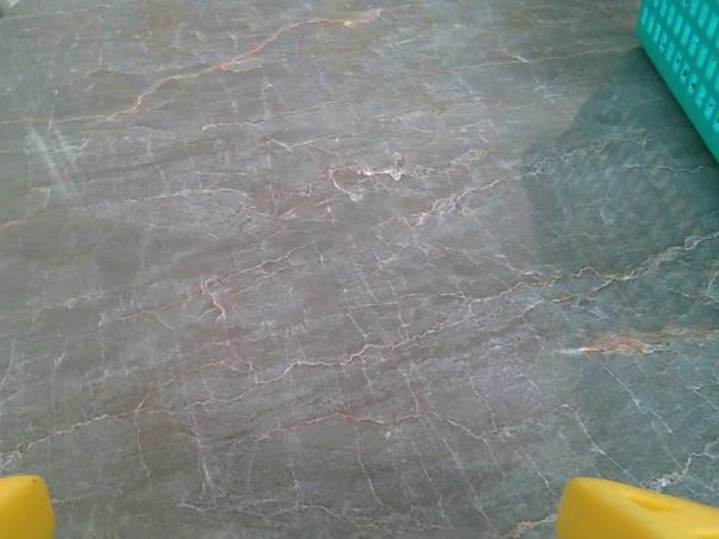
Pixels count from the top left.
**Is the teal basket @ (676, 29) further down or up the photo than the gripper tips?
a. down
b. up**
b.

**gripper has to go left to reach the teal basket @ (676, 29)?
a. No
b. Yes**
a.

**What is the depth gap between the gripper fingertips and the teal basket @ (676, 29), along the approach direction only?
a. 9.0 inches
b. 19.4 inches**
a.

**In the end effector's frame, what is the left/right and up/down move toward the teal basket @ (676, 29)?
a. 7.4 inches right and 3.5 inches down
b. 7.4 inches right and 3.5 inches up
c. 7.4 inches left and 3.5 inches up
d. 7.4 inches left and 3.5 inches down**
b.

